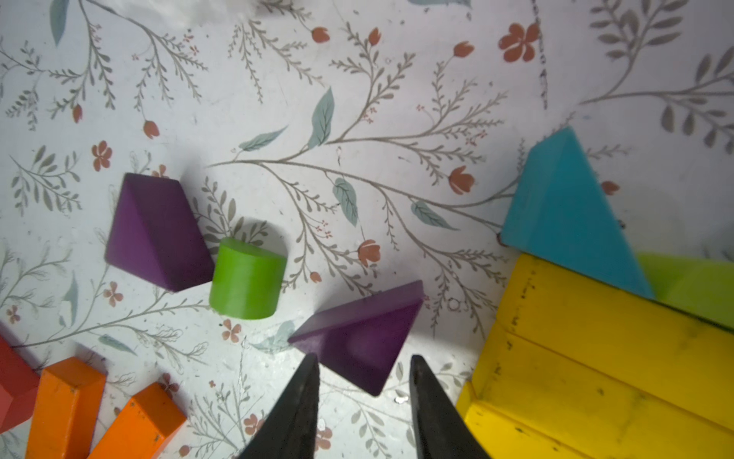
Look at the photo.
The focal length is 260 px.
<question>What does the arm have to do, in the gripper's frame, to bring its fingertips to the green block at (248, 271)?</question>
<answer>The move is 56 millimeters to the left, 15 millimeters up and 37 millimeters forward.</answer>
<question>whats the distance gripper tips -> the purple triangle at (156, 247)</question>
<answer>The purple triangle at (156, 247) is 106 millimeters away.</answer>
